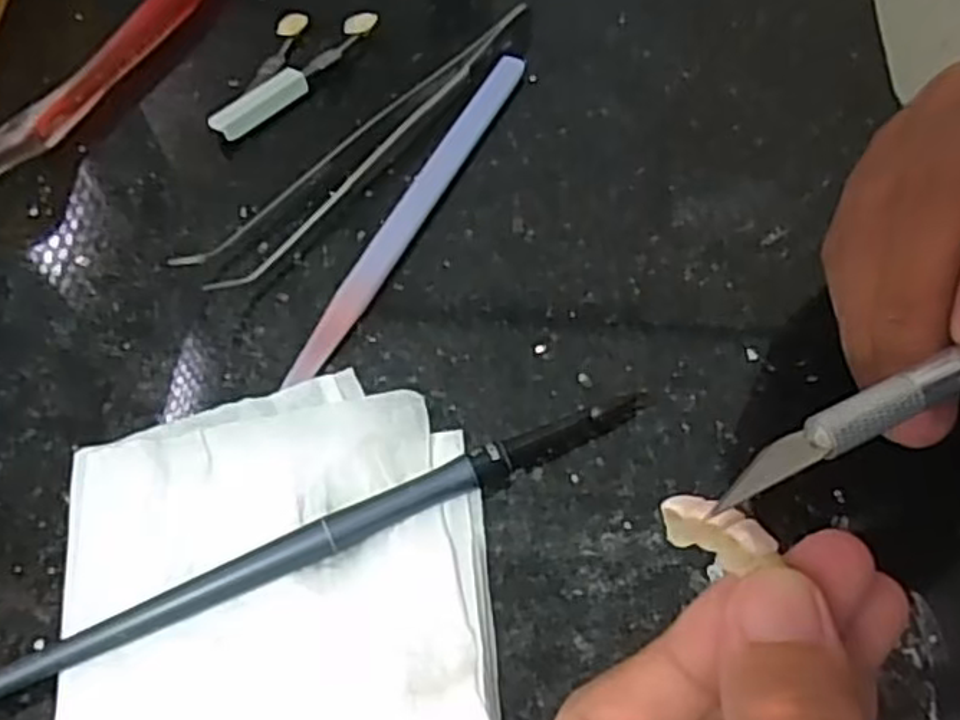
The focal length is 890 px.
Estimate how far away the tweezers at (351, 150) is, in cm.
27.0
